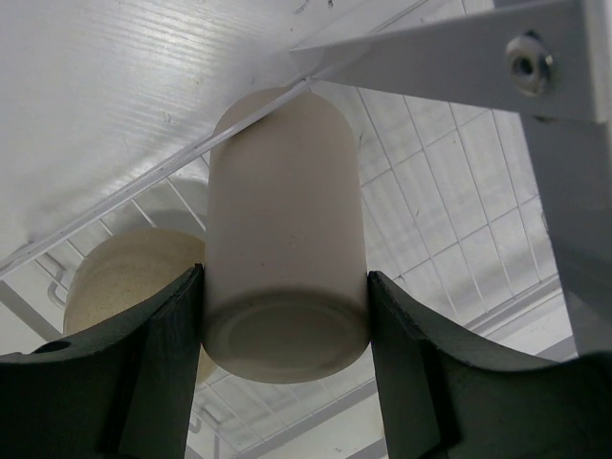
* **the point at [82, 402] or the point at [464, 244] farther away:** point at [464, 244]
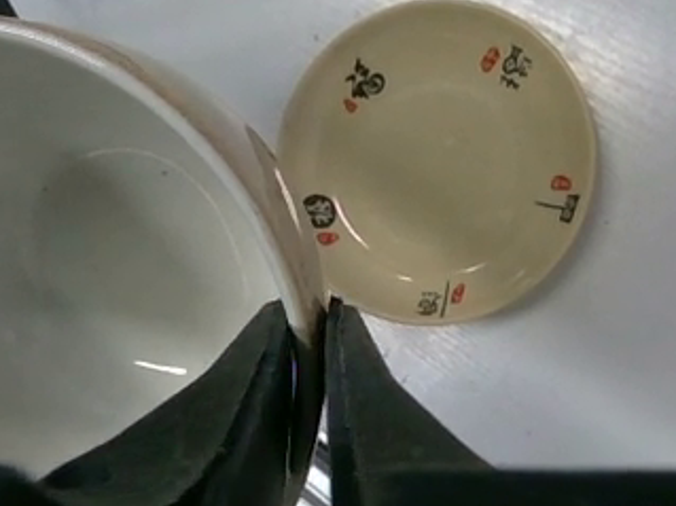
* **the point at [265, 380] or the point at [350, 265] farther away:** point at [350, 265]
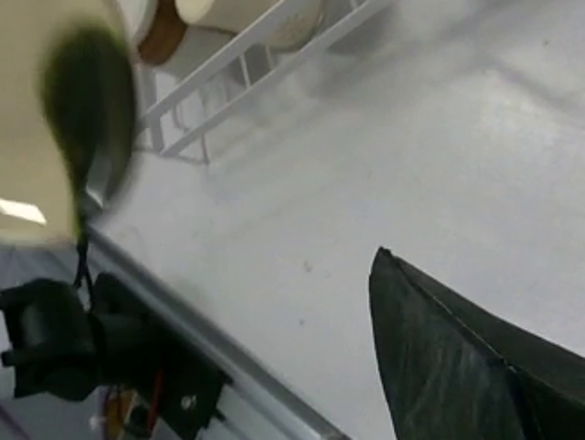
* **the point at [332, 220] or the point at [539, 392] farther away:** point at [332, 220]
